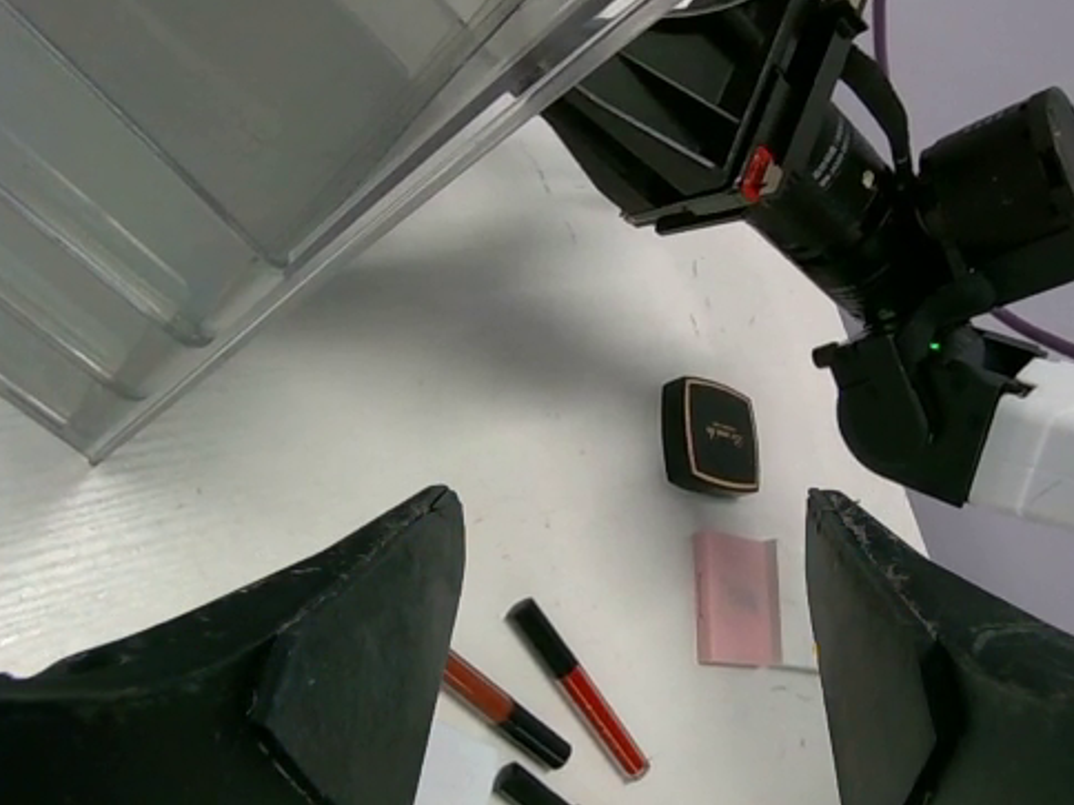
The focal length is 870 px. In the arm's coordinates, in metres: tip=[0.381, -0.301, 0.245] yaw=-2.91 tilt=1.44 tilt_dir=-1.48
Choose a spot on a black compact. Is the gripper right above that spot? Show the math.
Black compact: at (706, 418)
Spot straight below the gripper: (156, 678)
Error right in the picture ≈ 0.247 m
Error up in the picture ≈ 0.181 m
Picture right, in the arm's axes = (cos(yaw), sin(yaw)) = (cos(-2.91), sin(-2.91)) = (-0.973, -0.230)
Picture up, in the arm's axes = (-sin(yaw), cos(yaw)) = (0.230, -0.973)
Move = error right * picture right + error up * picture up = 0.247 * (-0.973, -0.230) + 0.181 * (0.230, -0.973) = (-0.199, -0.233) m
New position = tip + move = (0.381, -0.301) + (-0.199, -0.233) = (0.182, -0.534) m
Length of the move = sqrt((-0.199)^2 + (-0.233)^2) = 0.306 m
Lined up (within 0.02 m)? 0.306 >= 0.02, so no
